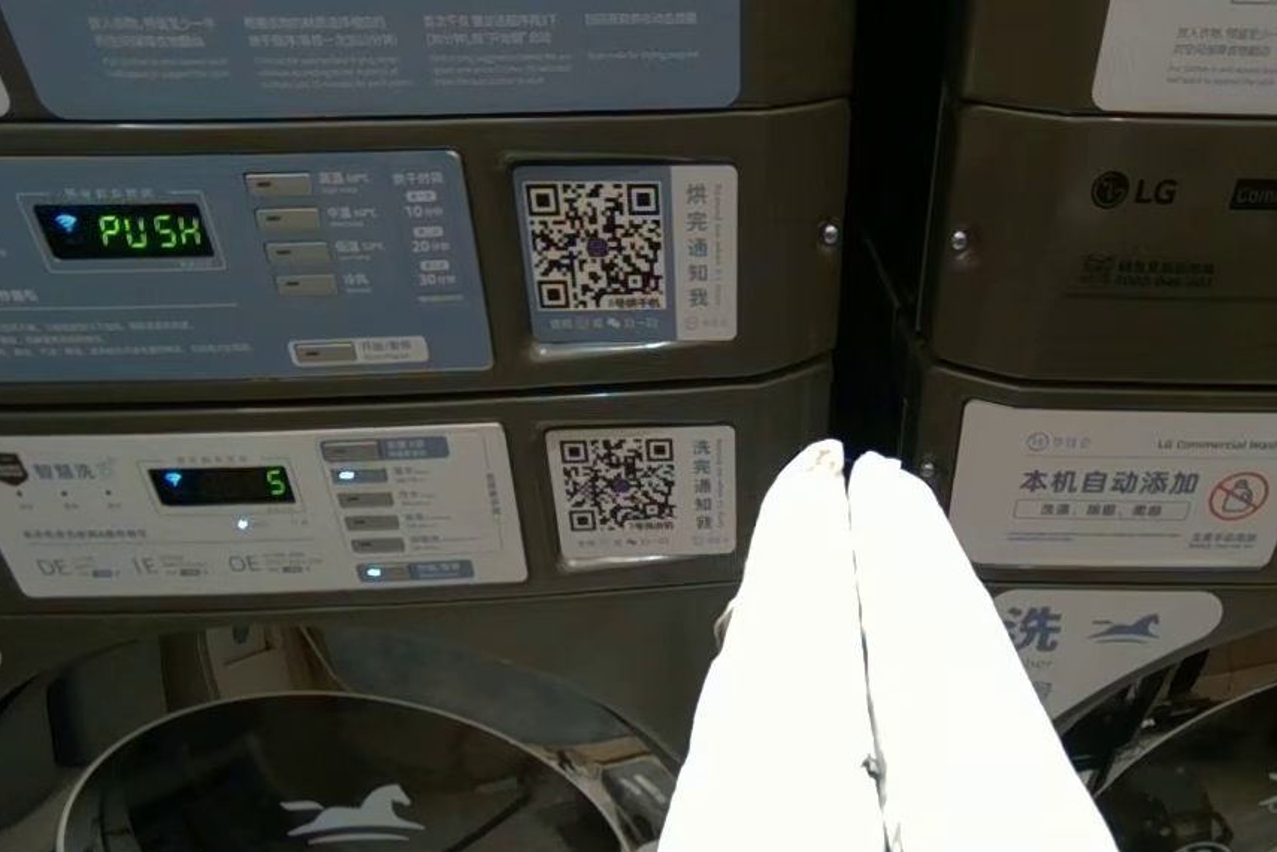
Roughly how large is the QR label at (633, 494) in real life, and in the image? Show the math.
Real size: about 9.9 cm
Edges: (555, 498), (733, 489)
Apparent size = sqrt((733 - 555)^2 + (498 - 489)^2) = 178 px
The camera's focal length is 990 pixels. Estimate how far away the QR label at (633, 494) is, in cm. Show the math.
Distance from the camera = focal length * real size / apparent size = 990 * 9.9 / 178 = 55.1 cm
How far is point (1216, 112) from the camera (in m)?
0.433
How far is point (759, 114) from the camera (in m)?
0.434
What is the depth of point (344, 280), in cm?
45.1
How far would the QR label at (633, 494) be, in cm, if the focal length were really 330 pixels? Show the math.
Distance from the camera = focal length * real size / apparent size = 330 * 9.9 / 178 = 18.4 cm
